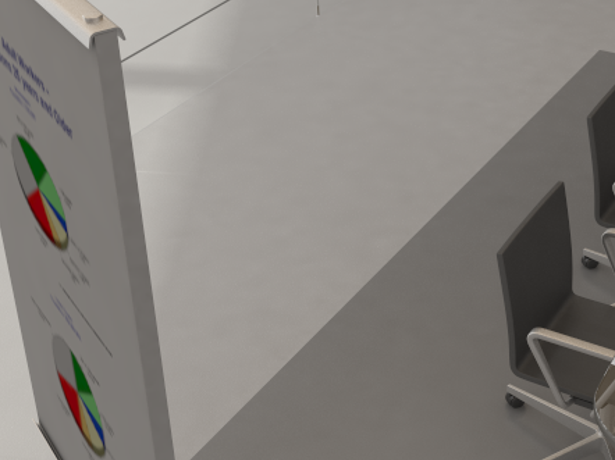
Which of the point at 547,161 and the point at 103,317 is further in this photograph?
the point at 547,161

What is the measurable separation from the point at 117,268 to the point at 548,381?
75.9 inches

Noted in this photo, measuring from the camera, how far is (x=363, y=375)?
161 inches

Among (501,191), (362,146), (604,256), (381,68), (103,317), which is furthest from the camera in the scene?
(381,68)

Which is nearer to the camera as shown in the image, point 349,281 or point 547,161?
point 349,281

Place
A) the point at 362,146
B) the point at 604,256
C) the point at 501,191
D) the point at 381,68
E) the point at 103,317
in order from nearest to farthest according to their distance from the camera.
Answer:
the point at 103,317 → the point at 604,256 → the point at 501,191 → the point at 362,146 → the point at 381,68

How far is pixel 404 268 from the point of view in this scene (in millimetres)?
4597

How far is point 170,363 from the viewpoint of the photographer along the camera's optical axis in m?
4.22

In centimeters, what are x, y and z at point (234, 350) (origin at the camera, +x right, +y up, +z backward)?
(-25, -41, -426)

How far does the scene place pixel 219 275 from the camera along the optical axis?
4.63 meters

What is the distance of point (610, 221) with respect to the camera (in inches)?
158

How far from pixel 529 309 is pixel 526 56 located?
9.59ft

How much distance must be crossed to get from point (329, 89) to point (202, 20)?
687 mm

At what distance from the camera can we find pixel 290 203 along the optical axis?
504 cm

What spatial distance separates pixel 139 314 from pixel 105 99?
311 millimetres

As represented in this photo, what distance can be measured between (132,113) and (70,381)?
358cm

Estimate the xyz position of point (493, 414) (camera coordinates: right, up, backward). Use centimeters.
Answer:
(58, -58, -391)

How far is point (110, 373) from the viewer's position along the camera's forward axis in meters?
1.80

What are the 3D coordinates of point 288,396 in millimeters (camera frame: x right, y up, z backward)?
(-59, -533, -4034)

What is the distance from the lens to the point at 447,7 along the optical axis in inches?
262

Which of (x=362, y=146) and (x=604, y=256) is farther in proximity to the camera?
(x=362, y=146)

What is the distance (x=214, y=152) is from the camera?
17.8 feet

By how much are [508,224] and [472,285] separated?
17.2 inches
